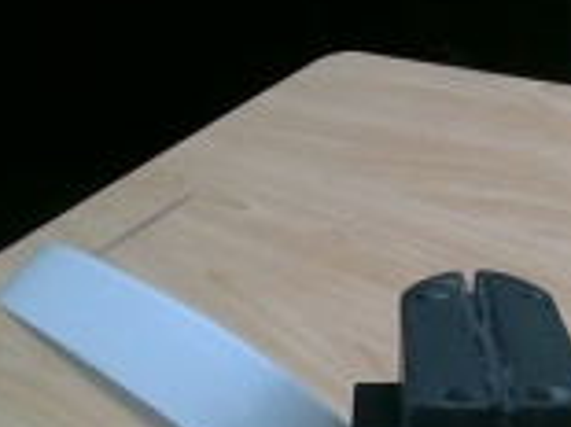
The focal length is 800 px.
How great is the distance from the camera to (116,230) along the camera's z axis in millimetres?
527

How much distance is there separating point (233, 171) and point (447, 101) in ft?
0.49

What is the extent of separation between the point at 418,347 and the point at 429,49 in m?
1.30

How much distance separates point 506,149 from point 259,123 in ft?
0.67

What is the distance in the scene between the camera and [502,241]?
15.28 inches

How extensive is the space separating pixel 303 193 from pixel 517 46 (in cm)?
93.4

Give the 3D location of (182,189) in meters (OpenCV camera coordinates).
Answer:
(-0.065, -0.015, 0.546)

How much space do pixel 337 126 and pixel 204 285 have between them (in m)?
0.17

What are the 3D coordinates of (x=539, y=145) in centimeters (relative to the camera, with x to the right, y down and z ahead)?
(14.8, -4.0, 45.5)

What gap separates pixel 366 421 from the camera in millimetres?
89

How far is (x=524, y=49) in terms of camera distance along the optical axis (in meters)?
1.31

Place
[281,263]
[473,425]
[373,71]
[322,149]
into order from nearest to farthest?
1. [473,425]
2. [281,263]
3. [322,149]
4. [373,71]

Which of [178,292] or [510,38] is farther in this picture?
[510,38]

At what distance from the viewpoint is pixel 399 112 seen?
21.40 inches

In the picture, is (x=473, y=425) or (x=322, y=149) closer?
(x=473, y=425)

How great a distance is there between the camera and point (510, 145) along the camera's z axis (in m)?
0.47

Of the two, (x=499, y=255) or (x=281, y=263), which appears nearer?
(x=499, y=255)

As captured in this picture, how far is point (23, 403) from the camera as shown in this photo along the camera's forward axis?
0.40 m

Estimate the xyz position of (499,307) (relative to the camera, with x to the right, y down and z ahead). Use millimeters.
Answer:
(27, 12, 98)

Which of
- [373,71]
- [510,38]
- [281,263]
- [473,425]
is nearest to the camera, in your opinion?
[473,425]

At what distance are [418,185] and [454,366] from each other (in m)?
0.38

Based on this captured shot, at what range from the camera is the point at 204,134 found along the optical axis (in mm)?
614

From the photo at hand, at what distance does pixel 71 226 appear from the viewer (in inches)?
21.61
